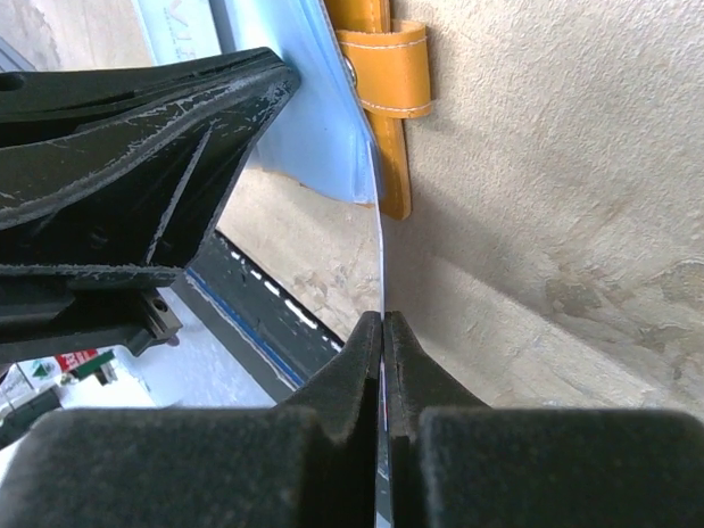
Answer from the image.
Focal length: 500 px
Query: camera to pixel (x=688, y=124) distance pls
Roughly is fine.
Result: Around 4 inches.
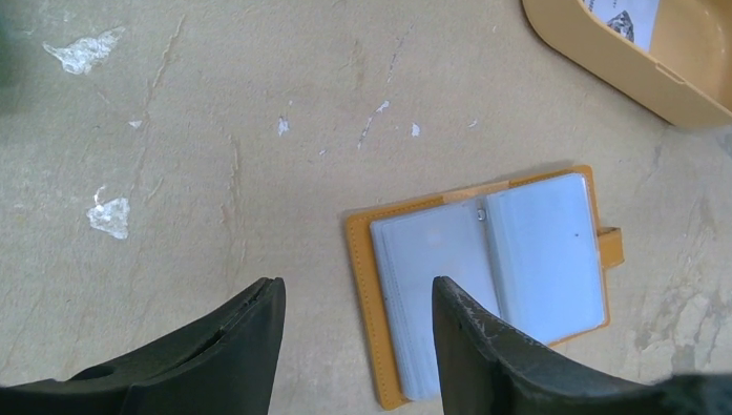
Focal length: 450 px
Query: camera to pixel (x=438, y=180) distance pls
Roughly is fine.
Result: Around 10 inches.
